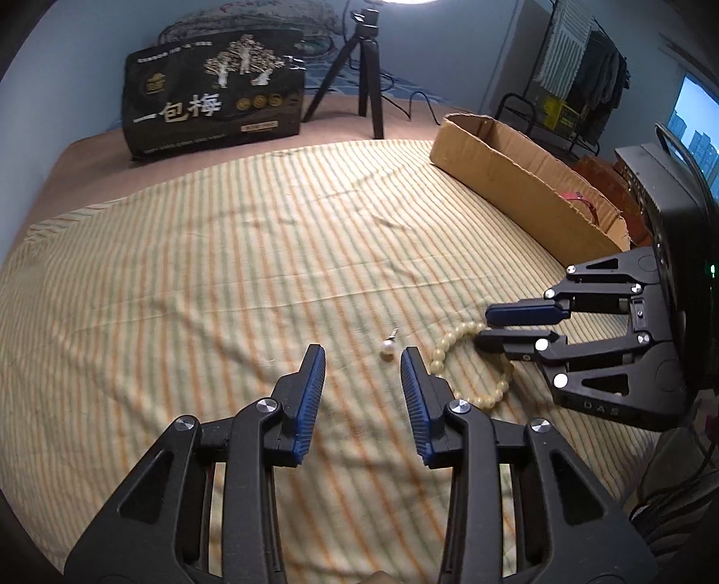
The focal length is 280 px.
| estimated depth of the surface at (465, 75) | 148.7 centimetres |
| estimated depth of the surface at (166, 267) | 15.8 centimetres |
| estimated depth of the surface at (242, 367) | 13.2 centimetres |
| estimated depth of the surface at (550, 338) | 12.6 centimetres |
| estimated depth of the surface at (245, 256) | 17.8 centimetres |
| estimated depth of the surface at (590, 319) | 20.0 centimetres |
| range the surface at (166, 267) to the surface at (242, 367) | 9.5 centimetres |
